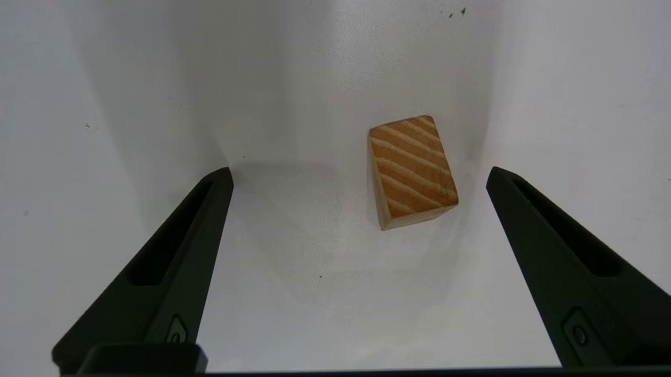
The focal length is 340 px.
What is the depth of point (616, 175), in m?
0.162
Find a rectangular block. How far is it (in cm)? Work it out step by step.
Location: (415, 189)
Opposite edges: (374, 179), (447, 162)
Span in pixels = √((447 - 374)² + (179 - 162)²) = 75 px
Physical span ≈ 2.7 cm
Distance = focal length · physical span / span in pixels = 340 · 2.7 / 75 = 12.2 cm
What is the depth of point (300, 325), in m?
0.177
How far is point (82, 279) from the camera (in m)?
0.141
